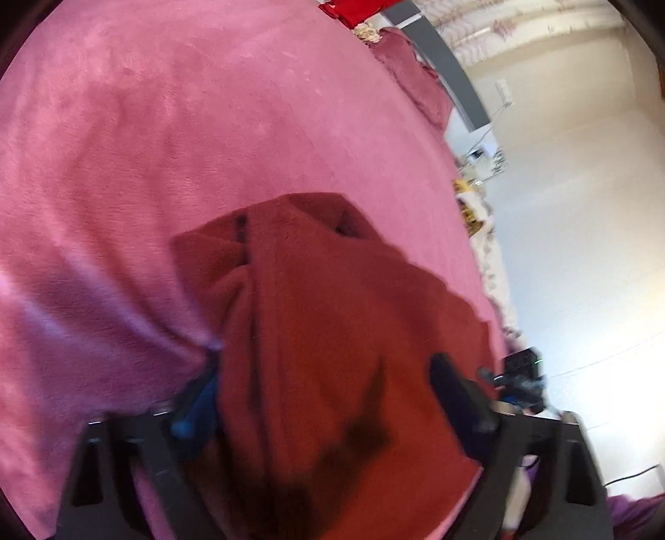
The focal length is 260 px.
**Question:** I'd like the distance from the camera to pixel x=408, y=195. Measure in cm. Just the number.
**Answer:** 36.9

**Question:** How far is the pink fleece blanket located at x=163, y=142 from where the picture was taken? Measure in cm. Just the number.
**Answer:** 11.0

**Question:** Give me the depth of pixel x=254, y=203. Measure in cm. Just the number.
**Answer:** 14.7

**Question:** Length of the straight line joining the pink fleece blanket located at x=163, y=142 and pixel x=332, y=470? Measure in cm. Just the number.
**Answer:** 19.3

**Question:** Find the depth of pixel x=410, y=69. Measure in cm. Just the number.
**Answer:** 113.1

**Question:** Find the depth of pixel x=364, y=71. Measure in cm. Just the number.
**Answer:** 55.2

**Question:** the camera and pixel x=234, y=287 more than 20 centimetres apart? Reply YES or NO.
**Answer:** NO

